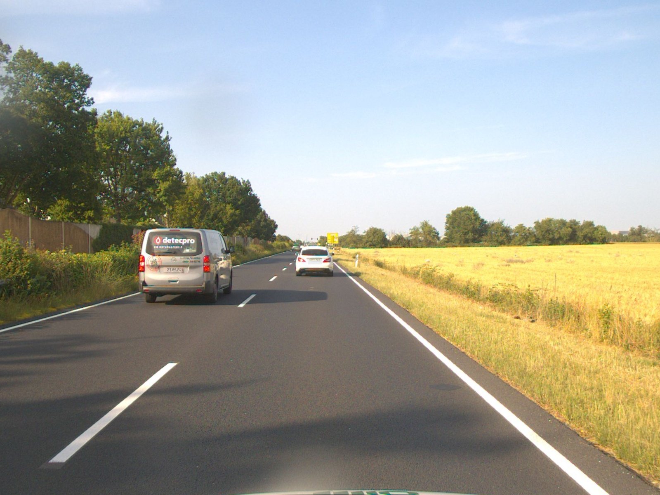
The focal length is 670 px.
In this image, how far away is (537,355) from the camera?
901 cm

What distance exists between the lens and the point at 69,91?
49.1 m

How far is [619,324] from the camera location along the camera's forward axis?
15157mm

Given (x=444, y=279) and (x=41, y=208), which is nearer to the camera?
(x=444, y=279)

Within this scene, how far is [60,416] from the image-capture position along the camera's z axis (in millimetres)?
5956

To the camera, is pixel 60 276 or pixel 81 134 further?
pixel 81 134

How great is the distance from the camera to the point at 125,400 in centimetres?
658

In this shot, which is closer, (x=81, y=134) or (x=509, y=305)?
(x=509, y=305)

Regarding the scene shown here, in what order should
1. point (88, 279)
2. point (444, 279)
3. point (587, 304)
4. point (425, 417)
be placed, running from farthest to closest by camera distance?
point (444, 279) > point (88, 279) > point (587, 304) > point (425, 417)

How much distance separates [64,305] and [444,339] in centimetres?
988

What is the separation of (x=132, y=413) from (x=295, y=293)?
49.6 feet

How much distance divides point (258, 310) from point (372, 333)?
4.66m

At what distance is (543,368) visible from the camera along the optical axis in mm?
8253

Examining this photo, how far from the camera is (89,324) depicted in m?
12.8

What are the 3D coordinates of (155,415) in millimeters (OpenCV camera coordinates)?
(-1584, 1450, 6046)

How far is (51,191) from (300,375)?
54800 mm

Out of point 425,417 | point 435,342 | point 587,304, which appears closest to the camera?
point 425,417

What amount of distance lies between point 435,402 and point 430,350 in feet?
10.9

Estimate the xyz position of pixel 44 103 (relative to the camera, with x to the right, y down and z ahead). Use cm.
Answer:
(-2060, -990, 4798)

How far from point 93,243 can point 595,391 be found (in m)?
56.2

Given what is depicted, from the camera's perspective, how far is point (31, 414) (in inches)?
239

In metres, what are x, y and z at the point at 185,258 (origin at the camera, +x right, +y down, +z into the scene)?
(-3.35, 0.25, 15.43)

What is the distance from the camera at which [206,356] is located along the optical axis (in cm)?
914
